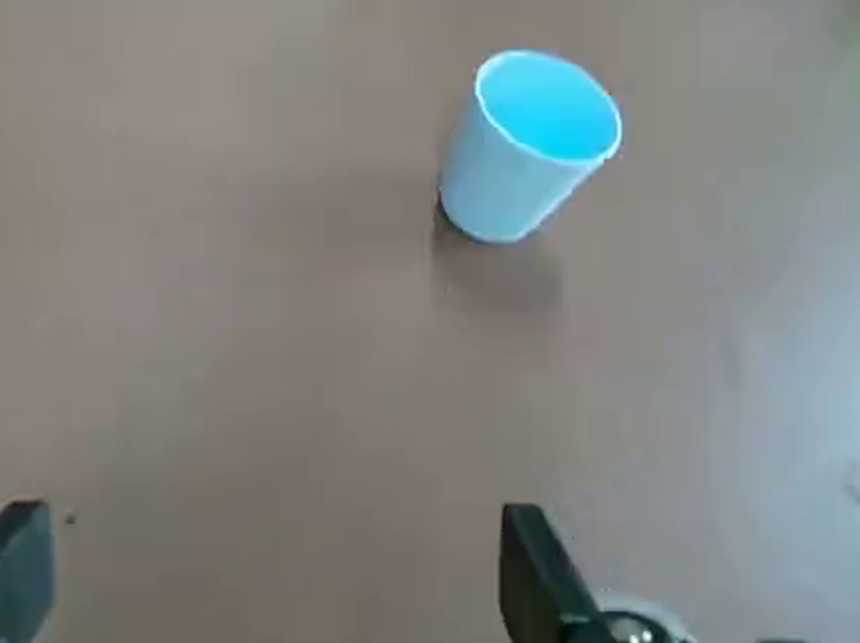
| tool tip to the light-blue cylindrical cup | 12.5 inches |
